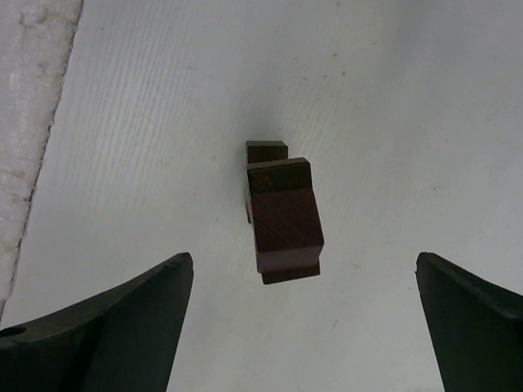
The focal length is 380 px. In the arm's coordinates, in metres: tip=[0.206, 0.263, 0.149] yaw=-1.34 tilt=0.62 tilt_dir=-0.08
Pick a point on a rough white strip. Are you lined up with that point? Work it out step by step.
Rough white strip: at (35, 86)
Going straight down, the gripper lands at: (297, 233)
Gap right in the image ≈ -0.153 m
Gap up in the image ≈ 0.065 m
Image right, in the arm's axes = (cos(yaw), sin(yaw)) = (cos(-1.34), sin(-1.34)) = (0.229, -0.973)
Image up, in the arm's axes = (-sin(yaw), cos(yaw)) = (0.973, 0.229)
Move = gap right × image right + gap up × image up = -0.153 × (0.229, -0.973) + 0.065 × (0.973, 0.229) = (0.028, 0.164) m
New position = tip + move = (0.206, 0.263) + (0.028, 0.164) = (0.234, 0.427) m
Distance to move = √(0.028² + 0.164²) = 0.166 m
Lined up (within 0.02 m)? 0.166 ≥ 0.02, so no
